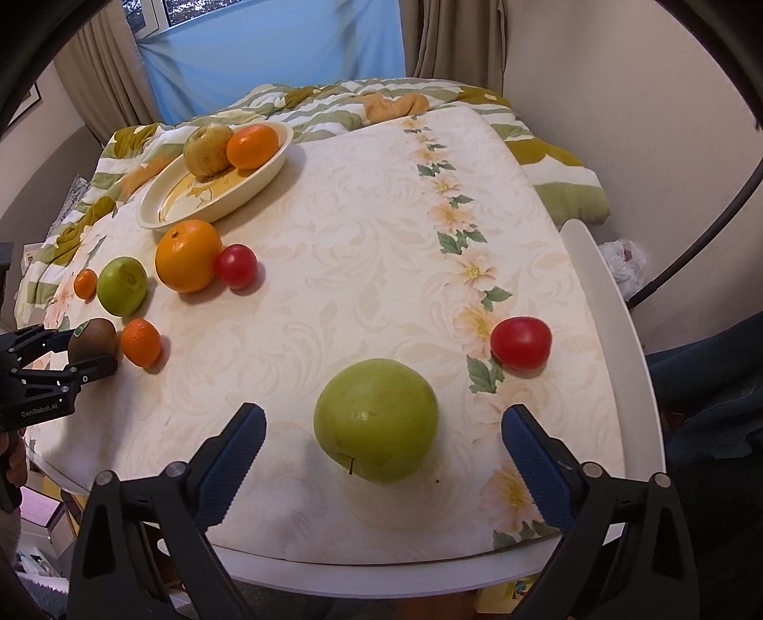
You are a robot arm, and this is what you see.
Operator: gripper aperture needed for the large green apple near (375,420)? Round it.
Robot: 5 centimetres
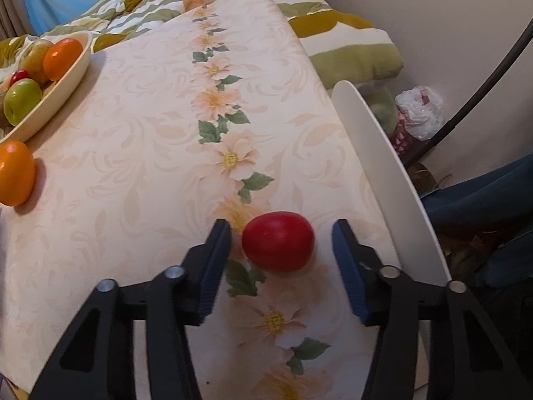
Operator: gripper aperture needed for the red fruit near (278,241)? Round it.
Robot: 3 centimetres
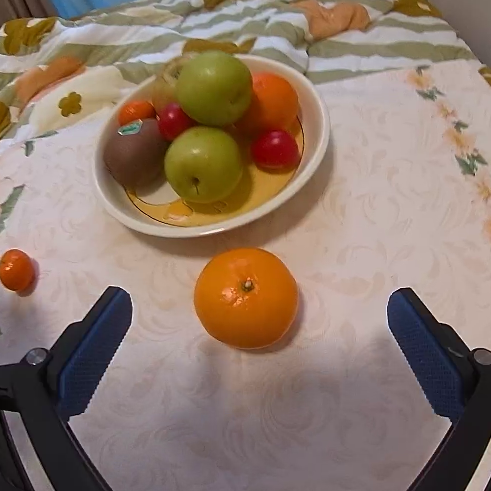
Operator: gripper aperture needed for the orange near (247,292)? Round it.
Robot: 6 centimetres
